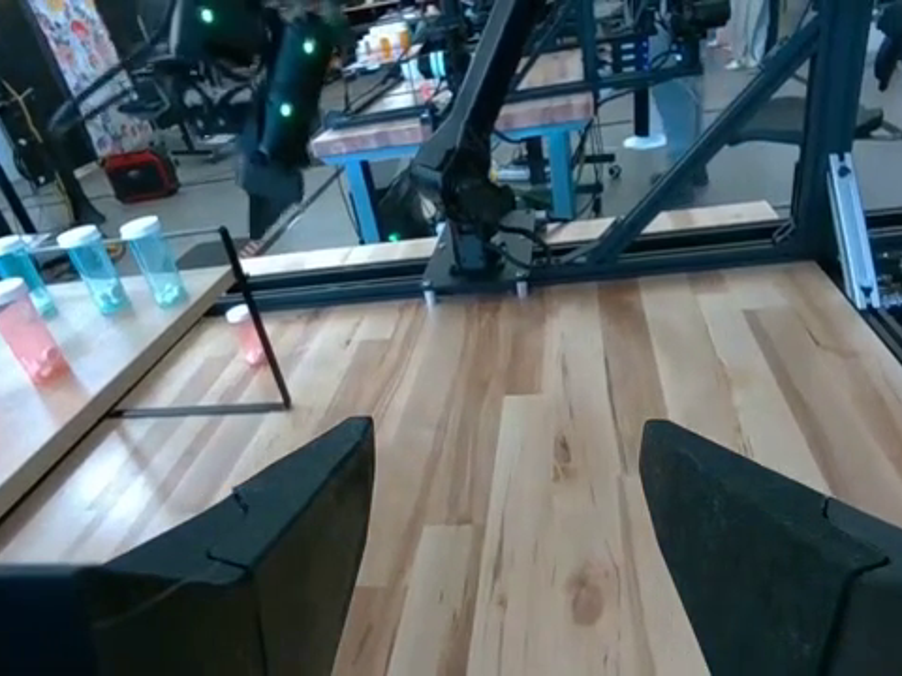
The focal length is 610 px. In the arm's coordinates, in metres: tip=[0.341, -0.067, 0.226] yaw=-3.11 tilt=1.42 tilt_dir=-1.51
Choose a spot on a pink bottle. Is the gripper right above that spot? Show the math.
Pink bottle: at (2, 299)
Going straight down, the gripper lands: below the image
Offset right in the image ≈ -0.295 m
Offset up in the image ≈ 0.237 m
Image right, in the arm's axes = (cos(yaw), sin(yaw)) = (cos(-3.11), sin(-3.11)) = (-1.000, -0.032)
Image up, in the arm's axes = (-sin(yaw), cos(yaw)) = (0.032, -1.000)
Move = offset right × image right + offset up × image up = -0.295 × (-1.000, -0.032) + 0.237 × (0.032, -1.000) = (0.303, -0.228) m
Goal = tip + move = (0.341, -0.067) + (0.303, -0.228) = (0.644, -0.295) m
Distance to move = √(0.303² + (-0.228)²) = 0.379 m
Lined up (within 0.02 m)? 0.379 ≥ 0.02, so no
